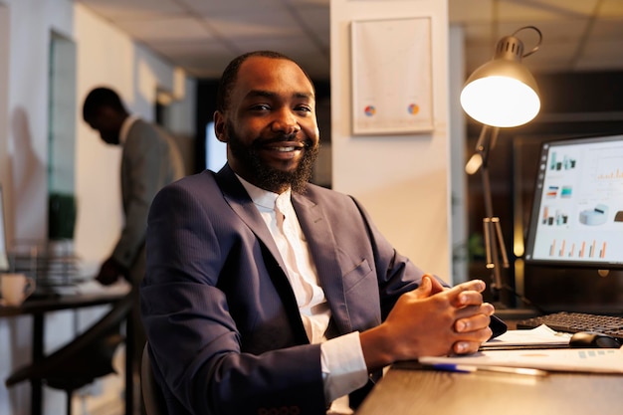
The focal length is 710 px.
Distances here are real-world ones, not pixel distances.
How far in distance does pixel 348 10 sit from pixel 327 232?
1.52m

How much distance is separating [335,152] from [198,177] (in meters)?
1.40

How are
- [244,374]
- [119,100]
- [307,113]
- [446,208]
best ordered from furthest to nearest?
[119,100] → [446,208] → [307,113] → [244,374]

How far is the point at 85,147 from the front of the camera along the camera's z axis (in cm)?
460

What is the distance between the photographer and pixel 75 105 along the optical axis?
175 inches

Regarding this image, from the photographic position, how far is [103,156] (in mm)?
4867

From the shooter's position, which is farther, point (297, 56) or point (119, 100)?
point (297, 56)

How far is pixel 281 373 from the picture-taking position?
3.43 ft

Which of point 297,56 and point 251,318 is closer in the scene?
point 251,318

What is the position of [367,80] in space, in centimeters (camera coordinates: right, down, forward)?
(22, -49, 273)

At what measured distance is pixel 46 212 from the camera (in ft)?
13.4

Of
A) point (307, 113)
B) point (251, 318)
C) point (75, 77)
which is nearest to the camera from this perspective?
point (251, 318)

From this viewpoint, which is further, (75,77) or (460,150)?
(460,150)

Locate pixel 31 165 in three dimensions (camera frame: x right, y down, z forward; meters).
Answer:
(-1.54, -0.23, 3.94)

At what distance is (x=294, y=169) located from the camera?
147 centimetres

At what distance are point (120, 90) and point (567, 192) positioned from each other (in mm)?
3909

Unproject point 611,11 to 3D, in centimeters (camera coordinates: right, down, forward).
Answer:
(210, -137, 500)

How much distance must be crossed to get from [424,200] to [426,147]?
201mm

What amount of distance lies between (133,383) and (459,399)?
342 centimetres

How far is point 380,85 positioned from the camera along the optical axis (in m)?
2.72

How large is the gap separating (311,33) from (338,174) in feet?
9.72

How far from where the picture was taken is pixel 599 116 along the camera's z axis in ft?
22.0

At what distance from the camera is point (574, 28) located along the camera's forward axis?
17.7 feet
